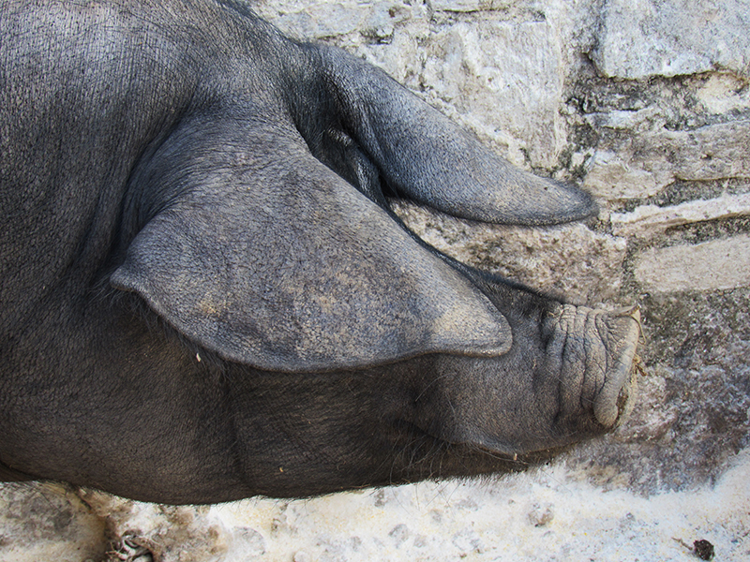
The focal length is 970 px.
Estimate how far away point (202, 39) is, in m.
0.552
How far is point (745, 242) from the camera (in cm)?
89.9
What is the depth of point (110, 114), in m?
0.534
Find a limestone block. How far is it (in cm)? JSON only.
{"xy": [503, 81], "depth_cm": 86.7}
